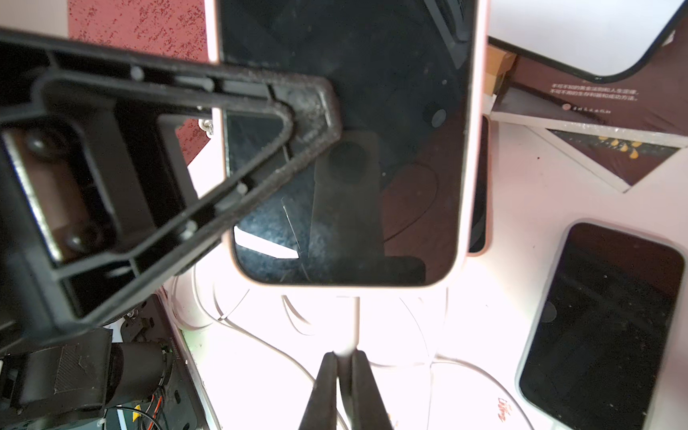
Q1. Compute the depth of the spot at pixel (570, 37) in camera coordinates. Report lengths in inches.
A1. About 8.9 in.

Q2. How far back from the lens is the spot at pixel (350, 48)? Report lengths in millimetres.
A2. About 73 mm.

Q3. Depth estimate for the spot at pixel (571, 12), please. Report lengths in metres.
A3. About 0.220 m.

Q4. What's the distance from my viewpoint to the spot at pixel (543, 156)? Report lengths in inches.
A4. About 10.7 in.

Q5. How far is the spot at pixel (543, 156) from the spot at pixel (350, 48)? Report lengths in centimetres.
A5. About 28.0 cm.

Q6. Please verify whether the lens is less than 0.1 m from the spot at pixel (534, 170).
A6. No.

